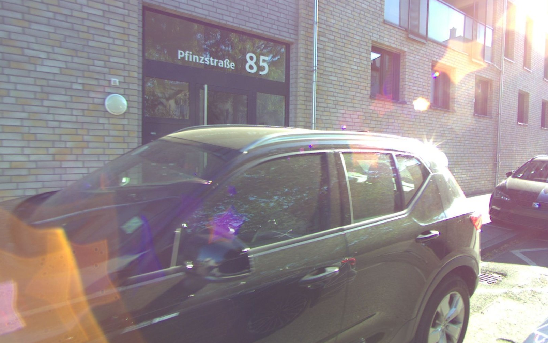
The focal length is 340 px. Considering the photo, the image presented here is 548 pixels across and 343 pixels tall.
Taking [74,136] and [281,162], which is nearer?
[281,162]

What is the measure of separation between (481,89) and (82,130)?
12.2 meters

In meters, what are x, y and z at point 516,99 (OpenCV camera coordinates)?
(9.15, -2.61, 12.77)

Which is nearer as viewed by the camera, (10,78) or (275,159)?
(275,159)

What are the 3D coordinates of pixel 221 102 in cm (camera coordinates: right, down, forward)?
(-150, -185, 948)

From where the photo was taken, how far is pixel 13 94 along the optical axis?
393cm

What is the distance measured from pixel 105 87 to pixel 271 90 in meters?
2.92

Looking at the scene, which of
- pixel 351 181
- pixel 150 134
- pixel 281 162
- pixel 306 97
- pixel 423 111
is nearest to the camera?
pixel 281 162

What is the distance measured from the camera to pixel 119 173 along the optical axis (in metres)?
1.78

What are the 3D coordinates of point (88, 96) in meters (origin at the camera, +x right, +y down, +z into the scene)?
(-2.42, -0.94, 4.39)

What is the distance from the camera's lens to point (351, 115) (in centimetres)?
742

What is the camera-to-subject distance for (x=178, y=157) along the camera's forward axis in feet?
5.65

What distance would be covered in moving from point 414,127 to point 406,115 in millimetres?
472

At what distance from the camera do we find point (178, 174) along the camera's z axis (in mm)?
1548

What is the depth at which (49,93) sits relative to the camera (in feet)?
13.6

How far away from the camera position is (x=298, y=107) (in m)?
6.58

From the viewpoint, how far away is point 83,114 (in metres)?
4.37

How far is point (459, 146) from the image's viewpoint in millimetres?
10372

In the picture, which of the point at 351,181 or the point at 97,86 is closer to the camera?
the point at 351,181

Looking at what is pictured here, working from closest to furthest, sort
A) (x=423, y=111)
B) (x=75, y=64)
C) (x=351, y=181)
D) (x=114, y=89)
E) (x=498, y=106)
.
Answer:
(x=351, y=181)
(x=75, y=64)
(x=114, y=89)
(x=423, y=111)
(x=498, y=106)

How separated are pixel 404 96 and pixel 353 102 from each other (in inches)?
80.1

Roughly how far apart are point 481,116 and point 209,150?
11848 millimetres

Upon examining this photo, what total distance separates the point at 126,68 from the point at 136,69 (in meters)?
0.12
